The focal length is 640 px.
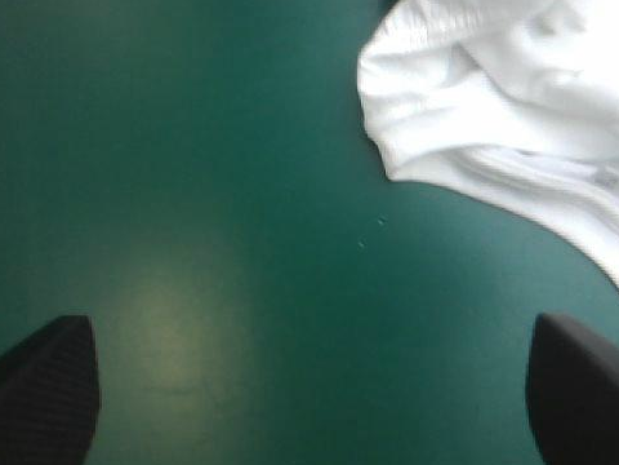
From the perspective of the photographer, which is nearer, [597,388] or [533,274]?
[597,388]

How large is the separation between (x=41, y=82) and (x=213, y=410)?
17.5cm

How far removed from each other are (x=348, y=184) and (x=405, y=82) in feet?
0.17

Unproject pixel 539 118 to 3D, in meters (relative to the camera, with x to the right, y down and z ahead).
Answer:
(0.095, -0.047, 0.261)

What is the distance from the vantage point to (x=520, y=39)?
0.848 ft

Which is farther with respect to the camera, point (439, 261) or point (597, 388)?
point (439, 261)

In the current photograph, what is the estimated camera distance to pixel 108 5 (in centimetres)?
30.1

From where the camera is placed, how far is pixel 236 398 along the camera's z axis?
292 millimetres

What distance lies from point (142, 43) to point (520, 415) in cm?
23.7

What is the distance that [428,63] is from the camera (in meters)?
0.27

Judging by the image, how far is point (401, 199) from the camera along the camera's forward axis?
11.01 inches

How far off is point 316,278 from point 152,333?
3.17 inches

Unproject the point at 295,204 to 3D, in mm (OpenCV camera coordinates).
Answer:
(-6, -13, 287)

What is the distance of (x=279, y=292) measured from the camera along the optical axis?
289mm

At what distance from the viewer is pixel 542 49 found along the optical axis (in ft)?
0.84

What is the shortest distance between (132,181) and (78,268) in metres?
0.05

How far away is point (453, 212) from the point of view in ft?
0.91

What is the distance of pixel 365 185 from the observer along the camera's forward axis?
282mm

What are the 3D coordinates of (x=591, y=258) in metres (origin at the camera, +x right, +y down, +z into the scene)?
(0.117, 0.011, 0.267)

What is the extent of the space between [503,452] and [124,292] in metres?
0.18

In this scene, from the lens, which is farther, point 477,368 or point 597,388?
point 477,368
